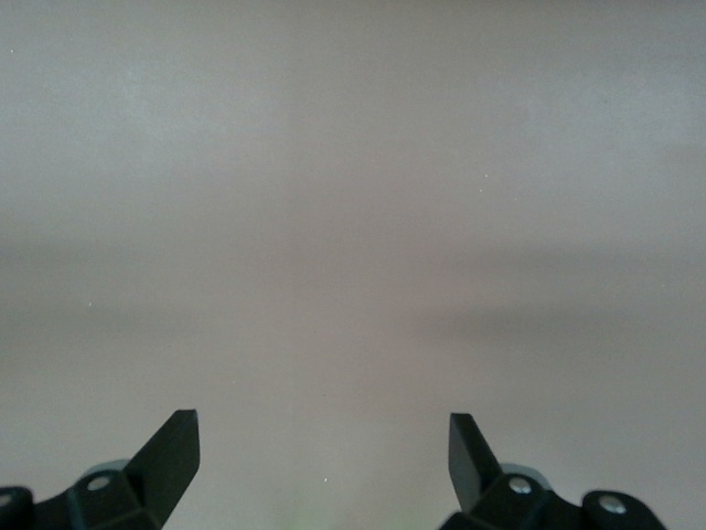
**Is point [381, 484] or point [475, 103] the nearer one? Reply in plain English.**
point [475, 103]

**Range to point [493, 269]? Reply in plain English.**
55.9 centimetres from the camera.

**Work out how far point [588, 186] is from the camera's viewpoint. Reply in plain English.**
Depth: 53.3 centimetres.

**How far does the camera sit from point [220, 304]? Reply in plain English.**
I'd say 57.4 centimetres.

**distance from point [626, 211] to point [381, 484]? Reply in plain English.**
The distance is about 50.9 centimetres.

